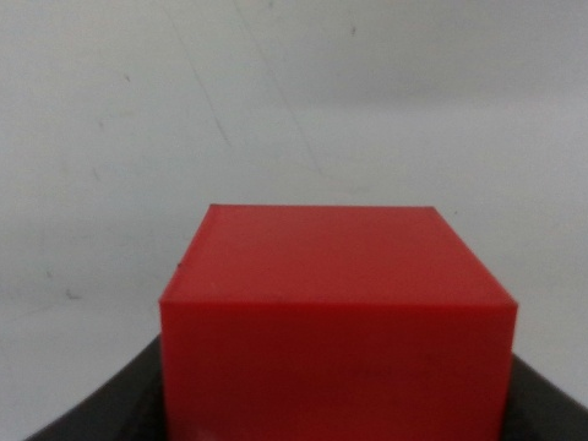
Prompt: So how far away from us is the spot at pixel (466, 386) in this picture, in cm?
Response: 8.8

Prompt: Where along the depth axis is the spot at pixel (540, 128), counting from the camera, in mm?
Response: 195

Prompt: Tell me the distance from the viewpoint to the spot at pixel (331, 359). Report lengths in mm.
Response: 85

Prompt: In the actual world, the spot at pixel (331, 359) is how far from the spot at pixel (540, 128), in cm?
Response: 14.6

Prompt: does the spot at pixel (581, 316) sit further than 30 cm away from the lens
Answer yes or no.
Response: No

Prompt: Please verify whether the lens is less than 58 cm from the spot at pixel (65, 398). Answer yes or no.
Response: Yes

